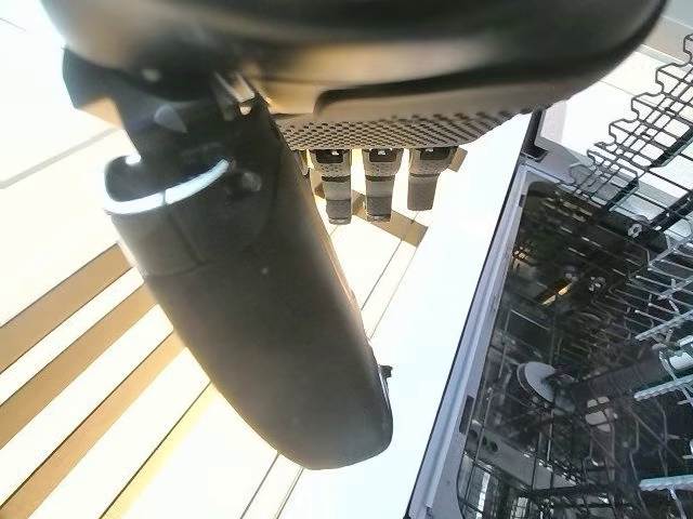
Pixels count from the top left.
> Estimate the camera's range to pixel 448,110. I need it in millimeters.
61
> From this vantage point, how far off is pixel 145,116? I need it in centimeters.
4.9
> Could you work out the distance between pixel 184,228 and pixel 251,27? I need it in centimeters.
3.0
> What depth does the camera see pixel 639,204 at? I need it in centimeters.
46.6
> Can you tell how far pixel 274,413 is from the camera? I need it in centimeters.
7.3
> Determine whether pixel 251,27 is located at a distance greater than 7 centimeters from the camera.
nope
